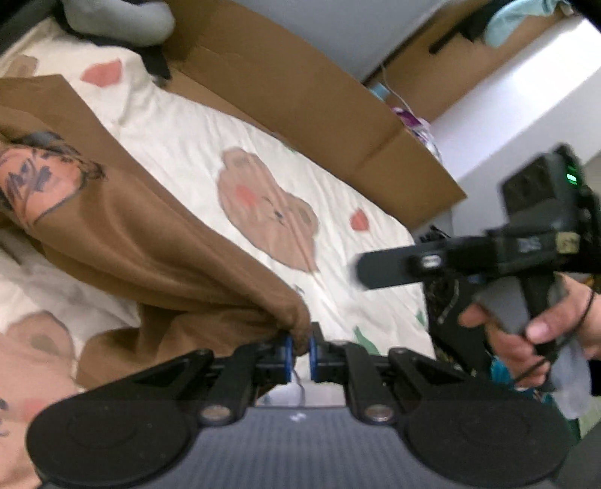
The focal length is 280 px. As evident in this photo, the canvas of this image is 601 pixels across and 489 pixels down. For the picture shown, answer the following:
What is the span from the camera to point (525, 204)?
0.493 feet

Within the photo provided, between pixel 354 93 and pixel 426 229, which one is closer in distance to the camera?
pixel 354 93

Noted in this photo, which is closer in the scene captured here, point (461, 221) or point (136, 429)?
point (136, 429)

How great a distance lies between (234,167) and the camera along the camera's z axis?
39.8 cm

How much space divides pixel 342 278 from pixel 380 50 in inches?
19.86

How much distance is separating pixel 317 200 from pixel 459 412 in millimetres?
471

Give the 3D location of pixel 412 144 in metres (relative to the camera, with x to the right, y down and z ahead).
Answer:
(0.246, -0.249, 0.509)

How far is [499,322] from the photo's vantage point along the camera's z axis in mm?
139

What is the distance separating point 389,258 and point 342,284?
0.301 metres

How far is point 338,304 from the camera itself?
39.0 cm

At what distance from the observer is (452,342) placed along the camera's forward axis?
472 millimetres

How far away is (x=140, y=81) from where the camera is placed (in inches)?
12.91

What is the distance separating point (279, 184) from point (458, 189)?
424 millimetres

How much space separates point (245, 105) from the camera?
1.792 ft

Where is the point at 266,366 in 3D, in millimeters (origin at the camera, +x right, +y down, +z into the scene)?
(-10, 36, 88)

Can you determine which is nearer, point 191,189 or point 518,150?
point 191,189

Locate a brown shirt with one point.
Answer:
(142, 240)

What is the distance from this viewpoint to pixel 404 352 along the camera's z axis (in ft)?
0.283
